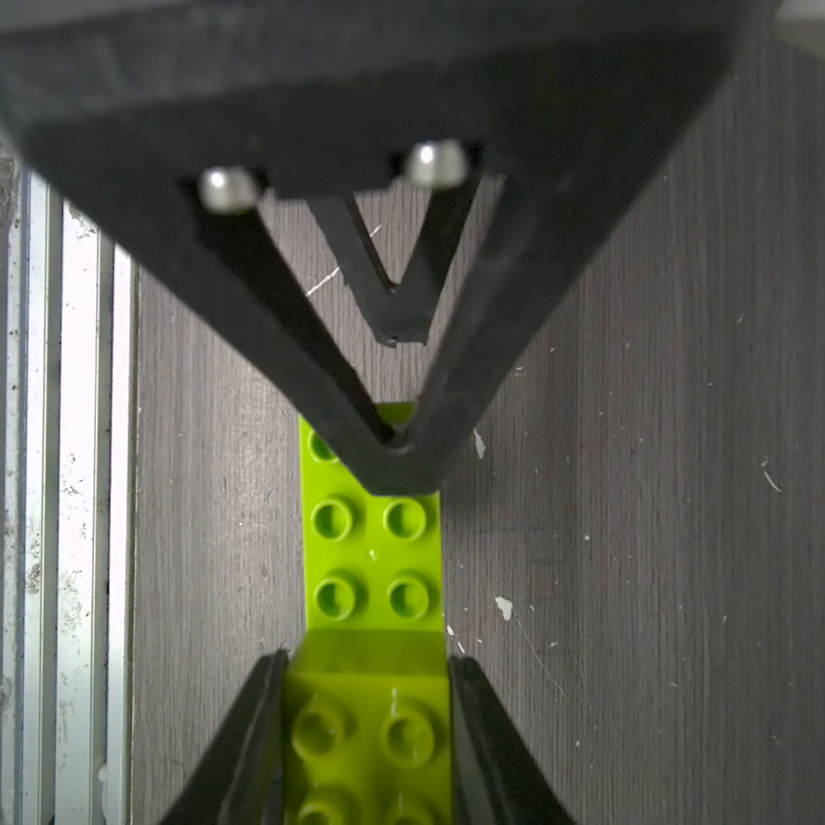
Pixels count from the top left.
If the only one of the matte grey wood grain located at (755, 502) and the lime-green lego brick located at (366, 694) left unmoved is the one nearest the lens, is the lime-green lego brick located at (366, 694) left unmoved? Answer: Yes.
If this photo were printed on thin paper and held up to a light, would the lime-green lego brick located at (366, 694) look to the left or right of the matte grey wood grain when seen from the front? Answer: Left.
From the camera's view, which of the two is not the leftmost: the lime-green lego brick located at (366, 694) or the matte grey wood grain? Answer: The matte grey wood grain.
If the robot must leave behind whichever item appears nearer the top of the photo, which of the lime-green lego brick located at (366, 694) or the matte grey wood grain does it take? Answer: The lime-green lego brick.
